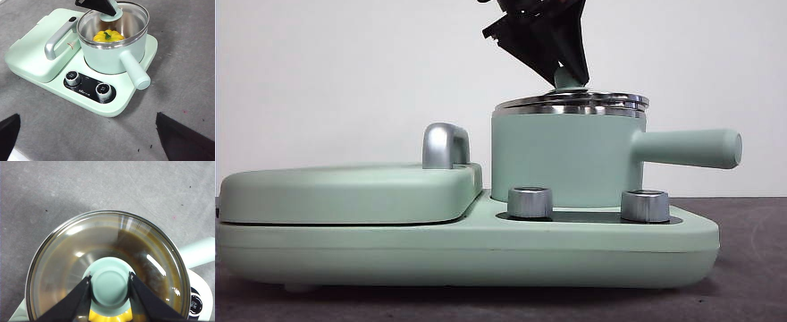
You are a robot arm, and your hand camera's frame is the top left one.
Lining up with the pumpkin near (108, 36) — what's the left/right and up/down move for the gripper? (in inches) Right 1.7 inches and up 0.3 inches
From the fingertips, how far forward (along the gripper axis) is the pumpkin near (108, 36)? (in inches) 11.5 inches
